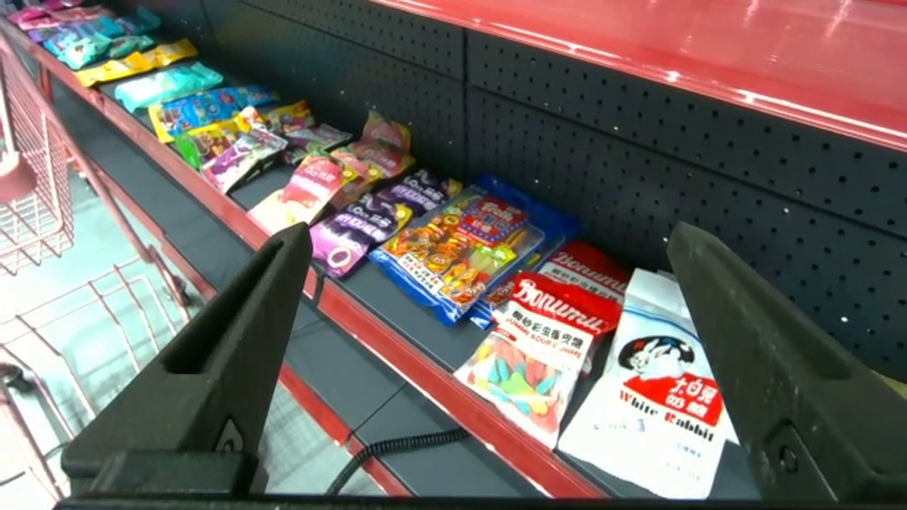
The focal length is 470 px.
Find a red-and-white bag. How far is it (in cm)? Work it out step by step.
Location: (546, 333)
Edges: (503, 413), (568, 285)
Size in pixels = √((568 − 503)² + (413 − 285)²) = 144 px
Physical size ≈ 15.9 cm
Depth = focal length × physical size / size in pixels = 470 × 15.9 / 144 = 51.9 cm
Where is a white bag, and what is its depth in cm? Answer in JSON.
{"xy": [652, 390], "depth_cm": 44.6}
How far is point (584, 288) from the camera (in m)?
0.561
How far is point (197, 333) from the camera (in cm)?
8.7
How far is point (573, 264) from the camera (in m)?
0.605
